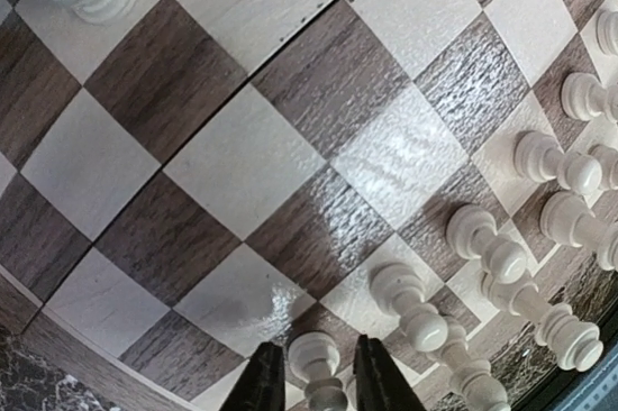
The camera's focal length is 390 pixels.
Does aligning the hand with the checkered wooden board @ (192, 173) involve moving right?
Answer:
no
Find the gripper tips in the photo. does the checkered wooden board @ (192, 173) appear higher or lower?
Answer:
higher
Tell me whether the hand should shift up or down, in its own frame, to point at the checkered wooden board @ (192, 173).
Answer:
up
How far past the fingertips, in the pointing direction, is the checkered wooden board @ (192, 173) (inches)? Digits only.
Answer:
0.8
